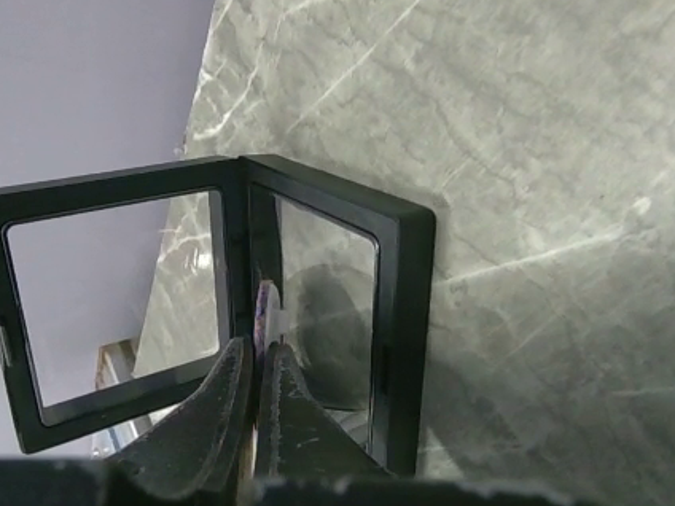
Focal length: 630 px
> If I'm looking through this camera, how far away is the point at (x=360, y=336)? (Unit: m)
Looks like 0.159 m.
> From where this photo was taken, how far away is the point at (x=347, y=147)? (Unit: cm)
The point at (x=347, y=147) sits about 14.8 cm away.
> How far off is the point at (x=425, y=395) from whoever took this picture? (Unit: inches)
Estimated at 5.6 in.
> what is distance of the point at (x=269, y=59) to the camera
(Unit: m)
I'd estimate 0.170 m.
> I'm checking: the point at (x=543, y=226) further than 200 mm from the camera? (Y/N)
N.
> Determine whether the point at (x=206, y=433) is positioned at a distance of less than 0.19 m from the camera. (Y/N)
Y.
